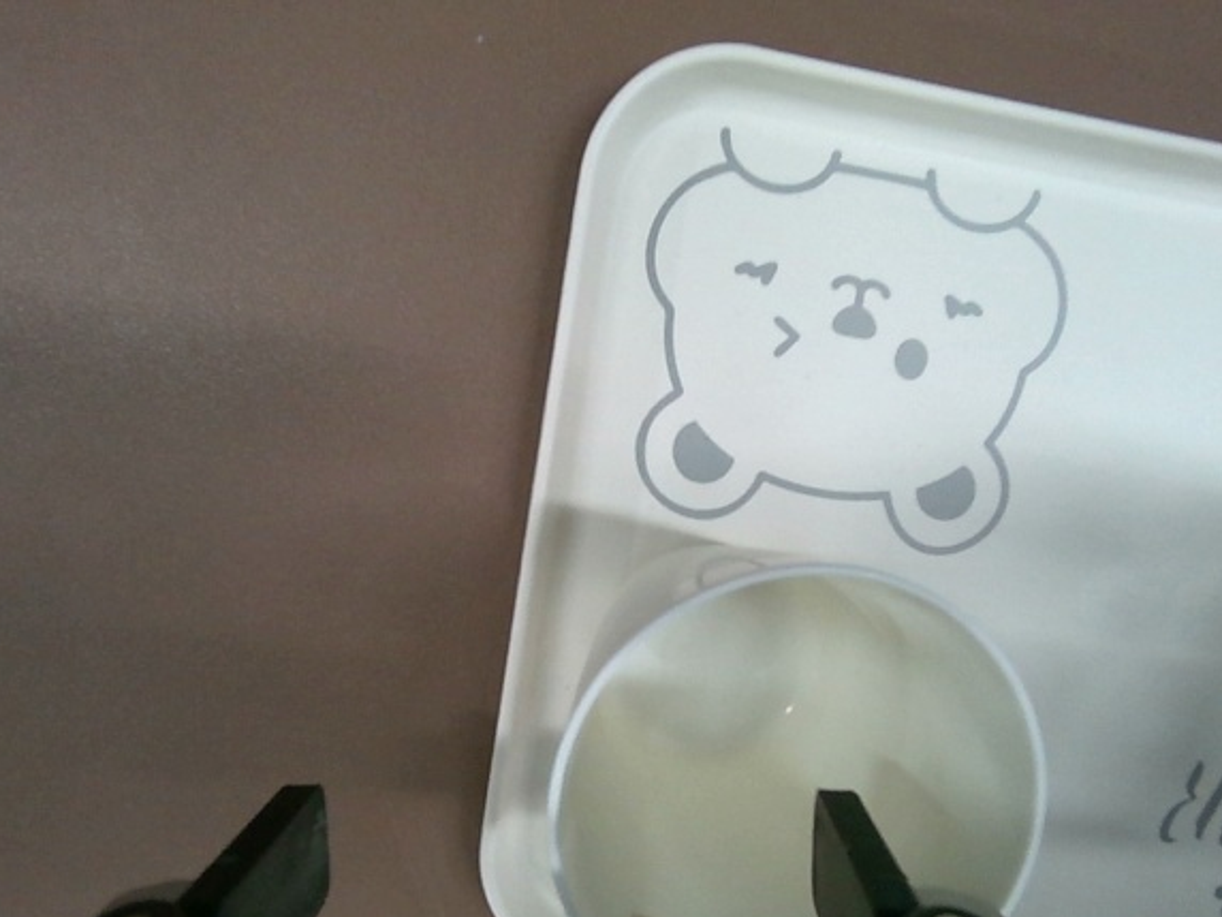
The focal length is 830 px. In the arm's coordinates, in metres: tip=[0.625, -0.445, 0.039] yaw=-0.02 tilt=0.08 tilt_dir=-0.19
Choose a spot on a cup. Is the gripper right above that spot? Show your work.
Cup: pixel (755, 682)
Spot straight below the gripper: (570, 835)
Error right in the picture ≈ 0.047 m
Error up in the picture ≈ 0.019 m
Picture right, in the arm's axes = (cos(yaw), sin(yaw)) = (cos(-0.02), sin(-0.02)) = (1.000, -0.020)
Picture up, in the arm's axes = (-sin(yaw), cos(yaw)) = (0.020, 1.000)
Move = error right × picture right + error up × picture up = 0.047 × (1.000, -0.020) + 0.019 × (0.020, 1.000) = (0.047, 0.018) m
Goal = tip + move = (0.625, -0.445) + (0.047, 0.018) = (0.672, -0.427) m
Distance to move = √(0.047² + 0.018²) = 0.050 m
Lined up (within 0.02 m)? 0.050 ≥ 0.02, so no
